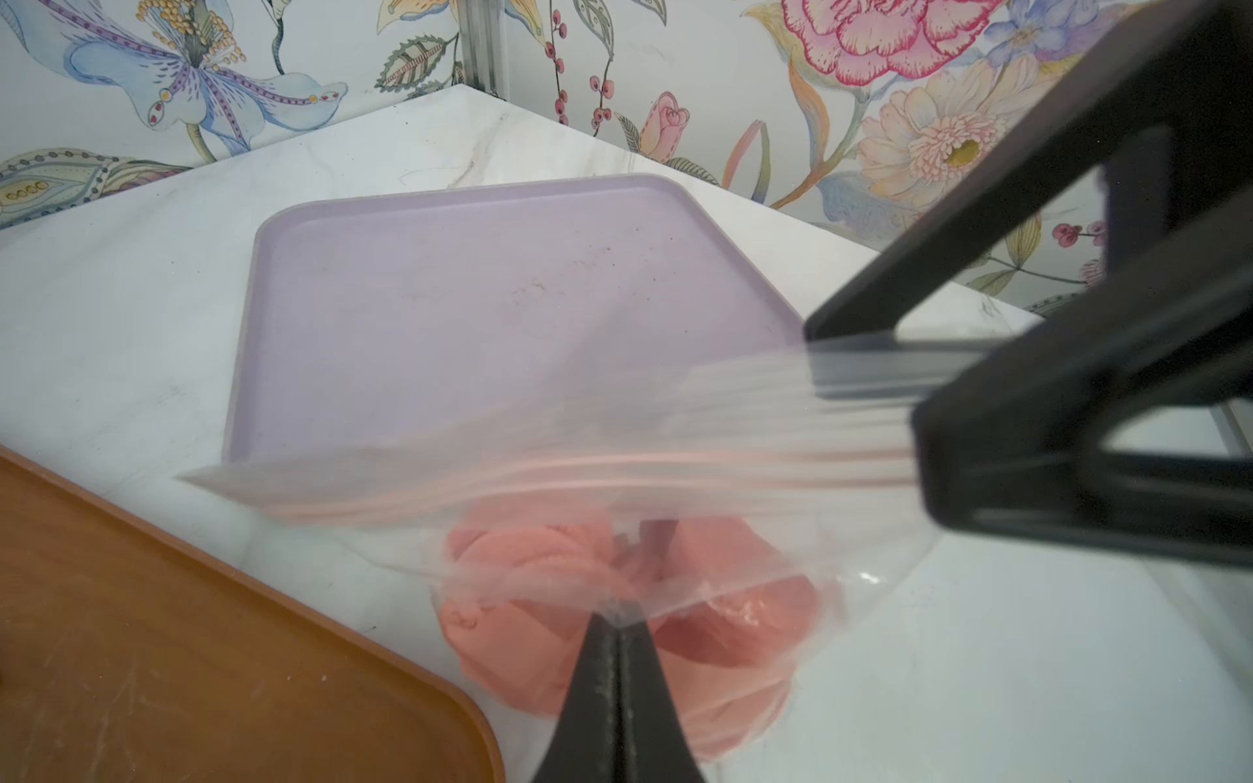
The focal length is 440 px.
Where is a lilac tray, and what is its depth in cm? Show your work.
Location: (428, 305)
Opposite edges: (240, 339), (746, 258)
Apparent span = √((746 - 240)² + (339 - 258)²) = 512 px
Physical span ≈ 31.0 cm
Depth = focal length · physical span / apparent span = 440 · 31.0 / 512 = 26.6 cm
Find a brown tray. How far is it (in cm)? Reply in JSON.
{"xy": [171, 673], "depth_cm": 14.2}
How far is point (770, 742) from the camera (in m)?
0.153
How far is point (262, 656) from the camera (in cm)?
14.8
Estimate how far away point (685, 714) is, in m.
0.110
